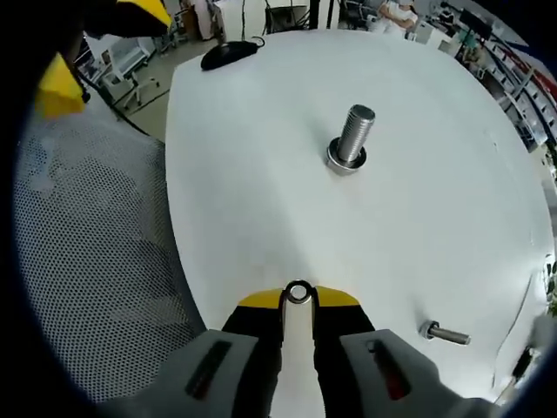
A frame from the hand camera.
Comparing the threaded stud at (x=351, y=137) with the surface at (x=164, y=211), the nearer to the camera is the threaded stud at (x=351, y=137).
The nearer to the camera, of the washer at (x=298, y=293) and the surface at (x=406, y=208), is the washer at (x=298, y=293).
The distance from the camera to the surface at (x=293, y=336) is 12 centimetres.
